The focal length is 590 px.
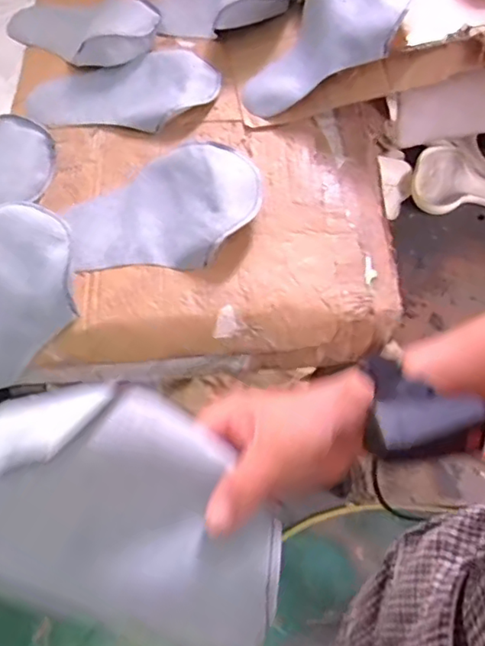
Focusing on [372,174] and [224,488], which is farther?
[372,174]

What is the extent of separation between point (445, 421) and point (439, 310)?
110.3cm

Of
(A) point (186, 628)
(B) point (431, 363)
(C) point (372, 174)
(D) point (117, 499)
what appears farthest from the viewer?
(C) point (372, 174)

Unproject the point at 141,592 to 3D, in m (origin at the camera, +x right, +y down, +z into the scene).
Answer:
(-0.055, 0.144, 0.349)

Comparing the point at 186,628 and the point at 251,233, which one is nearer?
the point at 186,628

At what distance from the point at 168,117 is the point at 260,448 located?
0.580m

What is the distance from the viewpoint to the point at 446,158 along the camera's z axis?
1.505m

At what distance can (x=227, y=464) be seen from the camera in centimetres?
36.5

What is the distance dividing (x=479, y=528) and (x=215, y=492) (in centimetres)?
27.1

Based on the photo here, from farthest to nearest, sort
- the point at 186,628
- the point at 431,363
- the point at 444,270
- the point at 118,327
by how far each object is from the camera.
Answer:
the point at 444,270
the point at 118,327
the point at 431,363
the point at 186,628

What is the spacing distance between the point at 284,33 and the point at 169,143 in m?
0.262

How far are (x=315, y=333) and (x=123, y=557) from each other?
0.403m

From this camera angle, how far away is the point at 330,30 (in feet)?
2.558

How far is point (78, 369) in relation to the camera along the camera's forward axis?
0.713m

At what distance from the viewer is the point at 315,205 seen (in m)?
0.760

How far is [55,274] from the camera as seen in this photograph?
0.672 m

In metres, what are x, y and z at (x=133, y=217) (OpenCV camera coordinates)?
(-0.139, -0.135, 0.732)

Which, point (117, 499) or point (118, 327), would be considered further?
point (118, 327)

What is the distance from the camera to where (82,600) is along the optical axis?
1.153 feet

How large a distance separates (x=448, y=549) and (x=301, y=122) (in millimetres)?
552

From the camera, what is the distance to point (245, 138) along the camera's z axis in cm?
80.8

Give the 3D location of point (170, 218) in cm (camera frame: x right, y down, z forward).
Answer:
(-9.0, -13.1, 72.5)

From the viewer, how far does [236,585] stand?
13.97 inches
